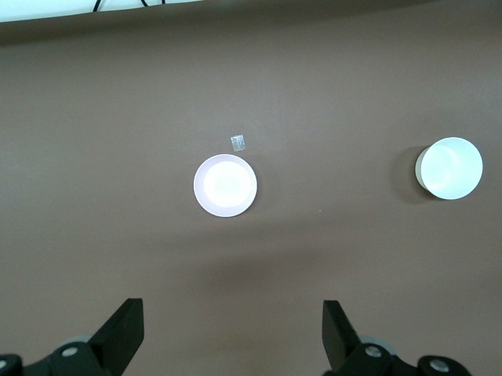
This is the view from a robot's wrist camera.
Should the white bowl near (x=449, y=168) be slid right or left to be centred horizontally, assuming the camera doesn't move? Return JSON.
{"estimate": "left"}
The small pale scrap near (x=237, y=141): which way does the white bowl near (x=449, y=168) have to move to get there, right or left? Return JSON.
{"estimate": "left"}
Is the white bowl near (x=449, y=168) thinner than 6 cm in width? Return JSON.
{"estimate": false}
